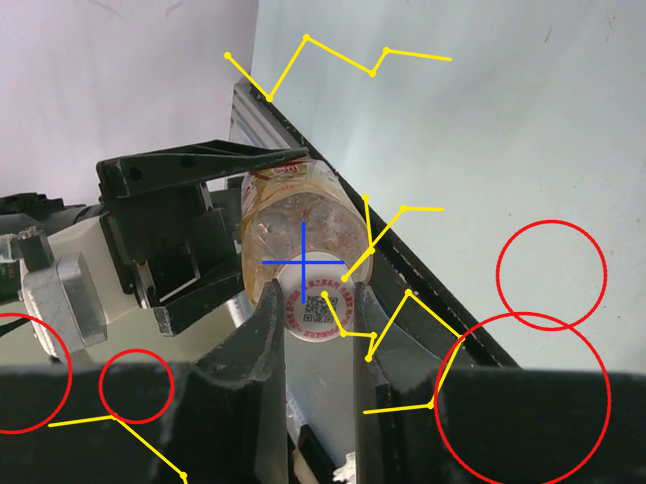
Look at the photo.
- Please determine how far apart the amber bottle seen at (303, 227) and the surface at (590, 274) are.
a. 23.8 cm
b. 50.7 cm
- a. 23.8 cm
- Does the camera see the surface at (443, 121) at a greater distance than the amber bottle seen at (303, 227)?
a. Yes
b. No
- a. Yes
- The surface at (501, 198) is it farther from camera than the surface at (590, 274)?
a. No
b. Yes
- b. Yes
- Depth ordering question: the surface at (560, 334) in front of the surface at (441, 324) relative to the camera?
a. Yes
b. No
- a. Yes
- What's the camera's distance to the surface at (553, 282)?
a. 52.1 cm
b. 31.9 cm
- b. 31.9 cm
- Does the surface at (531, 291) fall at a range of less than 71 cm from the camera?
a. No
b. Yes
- b. Yes
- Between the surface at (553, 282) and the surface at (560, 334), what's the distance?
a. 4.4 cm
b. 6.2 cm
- a. 4.4 cm
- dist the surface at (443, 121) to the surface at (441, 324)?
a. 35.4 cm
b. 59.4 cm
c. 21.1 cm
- c. 21.1 cm
